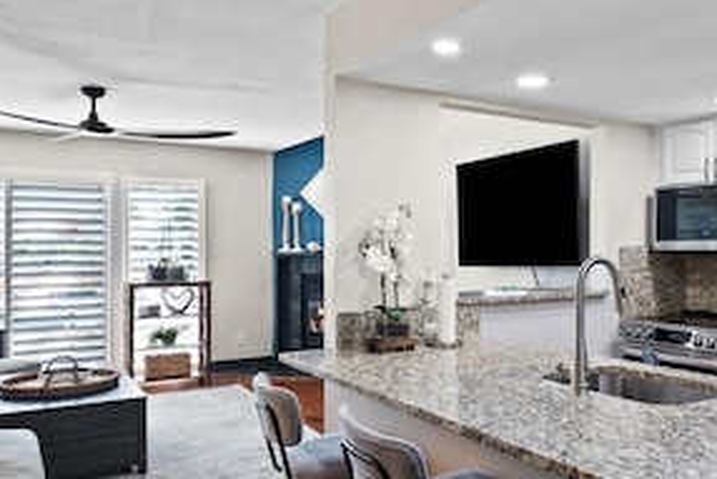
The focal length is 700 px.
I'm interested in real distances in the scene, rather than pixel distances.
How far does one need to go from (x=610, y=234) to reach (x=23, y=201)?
5719mm

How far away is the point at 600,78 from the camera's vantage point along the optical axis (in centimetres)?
308

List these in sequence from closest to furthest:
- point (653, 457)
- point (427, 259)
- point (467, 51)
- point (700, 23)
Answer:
point (653, 457)
point (700, 23)
point (467, 51)
point (427, 259)

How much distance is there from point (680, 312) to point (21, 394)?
13.0 feet

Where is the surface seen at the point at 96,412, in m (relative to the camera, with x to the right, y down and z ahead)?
(-1.41, 0.98, 4.32)

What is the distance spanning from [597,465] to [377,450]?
21.4 inches

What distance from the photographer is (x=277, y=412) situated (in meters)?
2.32

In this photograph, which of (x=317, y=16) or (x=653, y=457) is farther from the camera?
(x=317, y=16)

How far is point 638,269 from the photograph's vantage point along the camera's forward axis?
4.15m

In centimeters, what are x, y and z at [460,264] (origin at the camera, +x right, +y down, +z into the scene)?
(58, 14, 383)

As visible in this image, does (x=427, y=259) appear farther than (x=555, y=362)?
Yes

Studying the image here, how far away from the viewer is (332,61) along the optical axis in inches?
130

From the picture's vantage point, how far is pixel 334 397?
3.17m

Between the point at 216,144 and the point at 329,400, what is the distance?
506 centimetres

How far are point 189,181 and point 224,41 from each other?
418 cm

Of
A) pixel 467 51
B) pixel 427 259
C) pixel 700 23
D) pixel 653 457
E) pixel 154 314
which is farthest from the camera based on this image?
pixel 154 314

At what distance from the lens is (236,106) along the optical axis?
225 inches

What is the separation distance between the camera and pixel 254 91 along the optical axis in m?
5.13

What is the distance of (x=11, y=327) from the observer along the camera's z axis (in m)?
7.41

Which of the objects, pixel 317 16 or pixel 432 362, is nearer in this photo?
pixel 432 362

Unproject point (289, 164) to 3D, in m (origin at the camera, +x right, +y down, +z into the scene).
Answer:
(-0.67, -0.81, 8.00)

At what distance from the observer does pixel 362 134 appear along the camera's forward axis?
325 centimetres

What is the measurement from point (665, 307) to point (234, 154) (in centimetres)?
528
